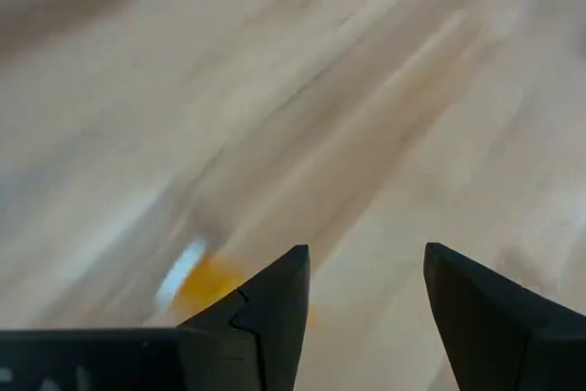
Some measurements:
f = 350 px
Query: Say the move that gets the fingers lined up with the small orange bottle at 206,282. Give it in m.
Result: 0.071 m left / 0.039 m down.
